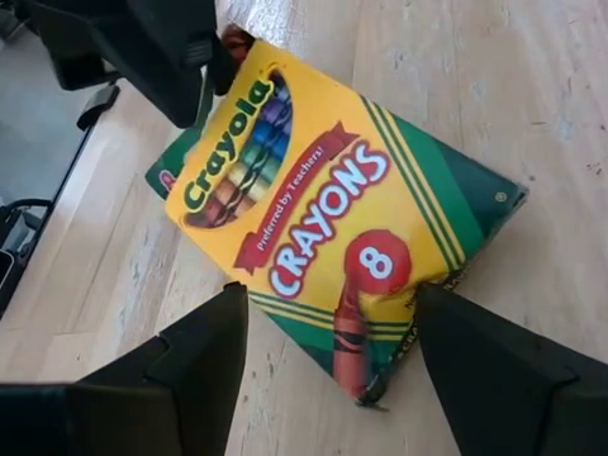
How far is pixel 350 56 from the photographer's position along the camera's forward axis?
18.0cm

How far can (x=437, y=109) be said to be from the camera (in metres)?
0.140

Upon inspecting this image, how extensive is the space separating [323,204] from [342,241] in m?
0.013

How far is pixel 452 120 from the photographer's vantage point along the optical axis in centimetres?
13.4

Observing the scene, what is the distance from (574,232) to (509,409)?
53 mm

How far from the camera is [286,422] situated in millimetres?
121

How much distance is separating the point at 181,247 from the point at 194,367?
0.434 ft

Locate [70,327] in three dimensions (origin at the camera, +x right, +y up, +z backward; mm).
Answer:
(-129, -55, -219)

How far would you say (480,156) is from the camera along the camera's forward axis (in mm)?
123

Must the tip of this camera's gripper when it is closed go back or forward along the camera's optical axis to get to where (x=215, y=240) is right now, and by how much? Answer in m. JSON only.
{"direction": "forward", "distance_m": 0.028}

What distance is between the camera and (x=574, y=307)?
0.093 m

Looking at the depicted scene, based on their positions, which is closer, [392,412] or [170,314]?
[392,412]

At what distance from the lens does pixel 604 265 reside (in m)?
0.094

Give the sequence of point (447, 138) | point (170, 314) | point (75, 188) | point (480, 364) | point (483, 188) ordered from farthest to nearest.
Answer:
point (75, 188)
point (170, 314)
point (447, 138)
point (483, 188)
point (480, 364)

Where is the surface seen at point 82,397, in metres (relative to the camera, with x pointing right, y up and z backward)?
(-0.020, -0.016, -0.037)

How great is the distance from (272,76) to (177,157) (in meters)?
0.047

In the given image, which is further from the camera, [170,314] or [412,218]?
[170,314]

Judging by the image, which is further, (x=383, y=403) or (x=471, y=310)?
(x=383, y=403)

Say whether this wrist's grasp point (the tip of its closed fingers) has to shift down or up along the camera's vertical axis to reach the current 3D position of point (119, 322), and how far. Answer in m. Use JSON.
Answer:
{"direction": "down", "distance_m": 0.026}

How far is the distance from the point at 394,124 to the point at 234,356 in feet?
0.253

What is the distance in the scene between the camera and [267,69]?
0.464 ft

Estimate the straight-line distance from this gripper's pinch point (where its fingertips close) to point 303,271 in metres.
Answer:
0.015

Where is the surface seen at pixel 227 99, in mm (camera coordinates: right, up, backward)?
(-28, 46, -146)

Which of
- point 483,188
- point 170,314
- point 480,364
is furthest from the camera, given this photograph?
point 170,314

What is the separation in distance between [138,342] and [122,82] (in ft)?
0.869

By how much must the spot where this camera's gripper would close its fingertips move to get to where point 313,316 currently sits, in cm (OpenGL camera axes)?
(-0.4, -0.6, -0.7)

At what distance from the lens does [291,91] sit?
0.135 meters
